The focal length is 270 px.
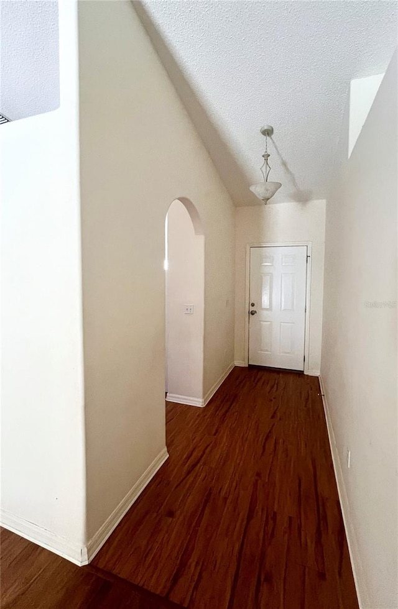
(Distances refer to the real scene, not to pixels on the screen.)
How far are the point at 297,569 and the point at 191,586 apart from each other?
52 centimetres

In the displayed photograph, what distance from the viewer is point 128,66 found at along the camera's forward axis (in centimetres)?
154

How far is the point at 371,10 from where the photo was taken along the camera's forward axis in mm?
1444

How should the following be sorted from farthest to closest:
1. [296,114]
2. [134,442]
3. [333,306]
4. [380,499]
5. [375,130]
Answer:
[333,306], [296,114], [134,442], [375,130], [380,499]

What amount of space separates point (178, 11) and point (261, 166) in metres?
1.61

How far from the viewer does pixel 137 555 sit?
53.9 inches

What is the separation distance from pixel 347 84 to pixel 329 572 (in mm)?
2938

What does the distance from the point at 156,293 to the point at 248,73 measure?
1691 millimetres

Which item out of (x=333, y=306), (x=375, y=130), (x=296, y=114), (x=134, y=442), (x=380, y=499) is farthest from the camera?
(x=333, y=306)

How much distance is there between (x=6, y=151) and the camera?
1353mm

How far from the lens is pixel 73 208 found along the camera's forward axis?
1225mm

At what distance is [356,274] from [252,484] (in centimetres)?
155

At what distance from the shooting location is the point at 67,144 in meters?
1.21

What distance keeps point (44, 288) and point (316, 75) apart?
2259 mm

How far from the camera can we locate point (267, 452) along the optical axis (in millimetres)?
2178

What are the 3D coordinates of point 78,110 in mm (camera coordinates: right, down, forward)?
(-541, -870, 1191)

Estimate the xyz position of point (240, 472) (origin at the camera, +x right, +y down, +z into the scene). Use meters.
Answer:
(0.30, 1.23, 1.95)

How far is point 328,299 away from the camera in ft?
10.1

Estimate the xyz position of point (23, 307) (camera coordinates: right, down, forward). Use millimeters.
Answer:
(-915, 15, 1387)

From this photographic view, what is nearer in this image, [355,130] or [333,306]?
[355,130]

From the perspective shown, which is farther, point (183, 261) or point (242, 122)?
point (183, 261)

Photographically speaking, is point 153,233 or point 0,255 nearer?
point 0,255

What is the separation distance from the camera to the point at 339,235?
2410mm
